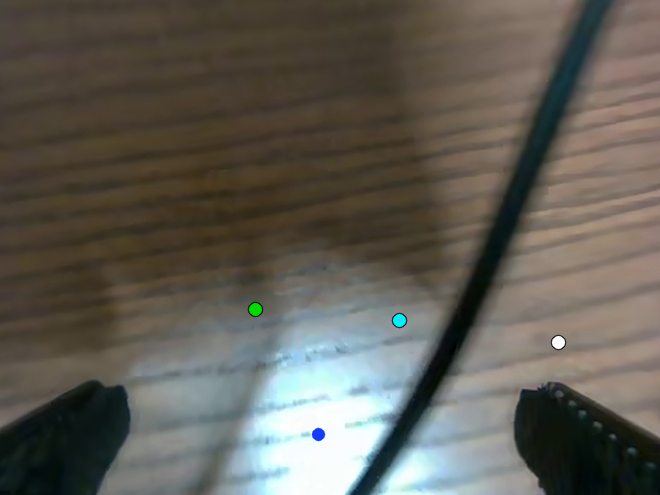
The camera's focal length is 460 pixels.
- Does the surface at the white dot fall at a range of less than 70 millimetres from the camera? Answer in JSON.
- {"estimate": false}
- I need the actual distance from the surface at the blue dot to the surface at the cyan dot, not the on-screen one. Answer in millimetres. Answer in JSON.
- {"estimate_mm": 39}
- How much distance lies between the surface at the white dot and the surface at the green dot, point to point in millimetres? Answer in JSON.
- {"estimate_mm": 92}
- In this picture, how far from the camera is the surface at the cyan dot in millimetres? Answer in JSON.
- {"estimate_mm": 126}
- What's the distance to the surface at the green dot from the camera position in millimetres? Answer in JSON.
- {"estimate_mm": 117}
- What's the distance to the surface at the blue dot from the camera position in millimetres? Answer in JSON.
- {"estimate_mm": 127}
